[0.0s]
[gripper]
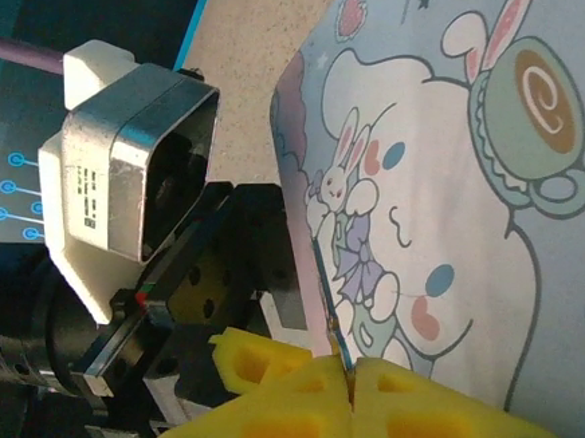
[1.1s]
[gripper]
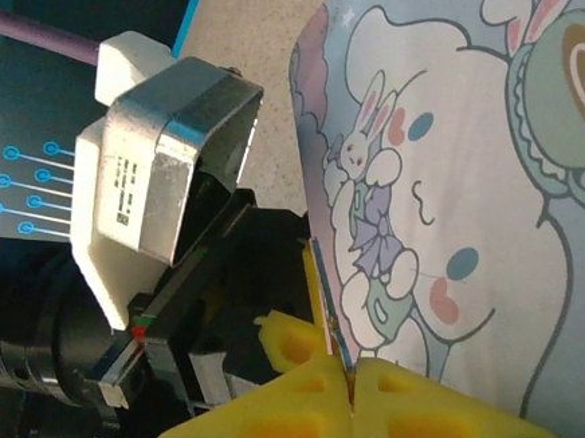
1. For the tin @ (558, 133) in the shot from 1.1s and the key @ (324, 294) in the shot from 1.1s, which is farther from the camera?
The key.
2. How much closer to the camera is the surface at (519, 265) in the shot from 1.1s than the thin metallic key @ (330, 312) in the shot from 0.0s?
48 mm.
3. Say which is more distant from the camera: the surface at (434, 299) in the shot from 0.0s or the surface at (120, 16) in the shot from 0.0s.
The surface at (120, 16) in the shot from 0.0s.
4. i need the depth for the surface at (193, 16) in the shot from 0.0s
665 mm.
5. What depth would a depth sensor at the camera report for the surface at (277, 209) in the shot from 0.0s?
186 mm.
